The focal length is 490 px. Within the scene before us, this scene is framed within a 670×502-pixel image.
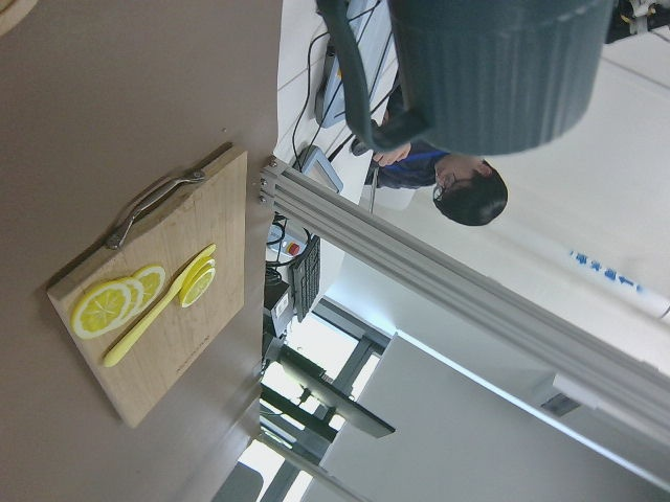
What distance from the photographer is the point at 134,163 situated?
402 millimetres

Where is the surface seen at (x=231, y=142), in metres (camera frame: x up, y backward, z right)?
(0.119, -0.519, -0.111)

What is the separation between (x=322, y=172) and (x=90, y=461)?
690mm

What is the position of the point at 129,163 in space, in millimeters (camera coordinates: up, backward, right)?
(74, -397, -168)

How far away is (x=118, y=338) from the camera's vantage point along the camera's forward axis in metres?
0.492

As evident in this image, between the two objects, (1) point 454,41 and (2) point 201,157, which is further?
(2) point 201,157

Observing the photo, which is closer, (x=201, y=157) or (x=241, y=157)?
(x=201, y=157)

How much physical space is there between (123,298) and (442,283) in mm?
342

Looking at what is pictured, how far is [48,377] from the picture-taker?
17.72 inches

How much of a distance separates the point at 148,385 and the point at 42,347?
21.1cm

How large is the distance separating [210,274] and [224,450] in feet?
2.874

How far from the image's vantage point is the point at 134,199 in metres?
0.426

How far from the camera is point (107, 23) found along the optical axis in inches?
12.17

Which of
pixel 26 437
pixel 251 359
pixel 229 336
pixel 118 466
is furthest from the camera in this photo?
pixel 251 359

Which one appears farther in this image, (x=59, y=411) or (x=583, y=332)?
(x=583, y=332)

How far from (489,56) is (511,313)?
0.440 m

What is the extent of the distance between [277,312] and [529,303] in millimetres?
736

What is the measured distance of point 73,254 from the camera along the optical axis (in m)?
0.395

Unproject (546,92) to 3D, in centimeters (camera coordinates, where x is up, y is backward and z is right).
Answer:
(5.8, -17.5, 7.6)

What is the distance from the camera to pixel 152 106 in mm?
385

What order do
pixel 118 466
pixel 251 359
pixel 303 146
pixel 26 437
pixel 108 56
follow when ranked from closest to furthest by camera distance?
pixel 108 56
pixel 26 437
pixel 118 466
pixel 303 146
pixel 251 359

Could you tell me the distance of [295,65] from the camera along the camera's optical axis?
0.766 m

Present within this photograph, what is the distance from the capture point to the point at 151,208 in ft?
1.478
